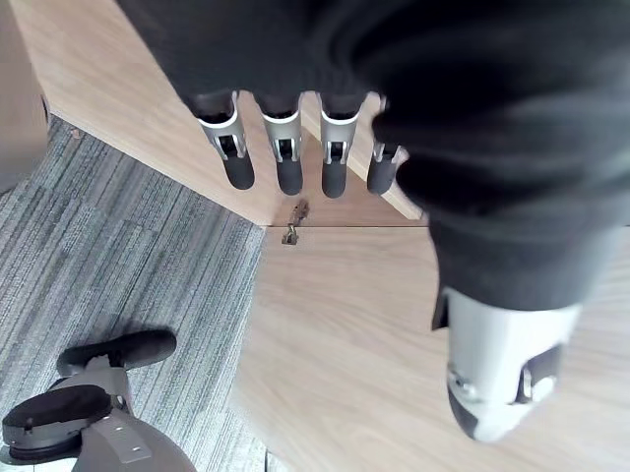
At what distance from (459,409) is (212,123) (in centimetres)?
12.7

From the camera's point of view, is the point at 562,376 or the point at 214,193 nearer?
the point at 562,376

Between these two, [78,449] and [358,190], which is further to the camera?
[358,190]

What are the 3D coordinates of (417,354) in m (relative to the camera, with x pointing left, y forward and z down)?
(-0.120, 0.378, 0.138)

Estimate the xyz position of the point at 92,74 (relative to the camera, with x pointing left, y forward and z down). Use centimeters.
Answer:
(37.6, 48.5, -27.9)

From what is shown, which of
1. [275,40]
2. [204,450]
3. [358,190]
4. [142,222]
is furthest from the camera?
[204,450]

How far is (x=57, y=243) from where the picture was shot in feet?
1.705

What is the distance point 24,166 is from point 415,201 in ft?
0.852

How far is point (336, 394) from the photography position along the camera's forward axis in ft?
1.494

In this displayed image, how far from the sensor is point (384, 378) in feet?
1.325

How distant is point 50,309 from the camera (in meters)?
0.517

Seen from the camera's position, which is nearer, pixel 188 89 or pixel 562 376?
pixel 188 89

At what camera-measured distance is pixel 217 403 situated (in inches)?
28.49

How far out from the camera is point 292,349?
0.553 meters

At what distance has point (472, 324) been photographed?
6.1 centimetres

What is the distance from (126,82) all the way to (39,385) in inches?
21.47

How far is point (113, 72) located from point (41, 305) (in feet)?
1.361

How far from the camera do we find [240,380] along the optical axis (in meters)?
0.660

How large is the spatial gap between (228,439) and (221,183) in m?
0.626

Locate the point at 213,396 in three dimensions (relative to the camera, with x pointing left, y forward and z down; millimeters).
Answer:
(263, 717, 362)

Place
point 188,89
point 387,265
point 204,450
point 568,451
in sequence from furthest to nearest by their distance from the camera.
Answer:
point 204,450
point 387,265
point 568,451
point 188,89

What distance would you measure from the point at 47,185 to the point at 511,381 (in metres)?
0.686

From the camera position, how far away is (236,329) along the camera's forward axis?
746 millimetres
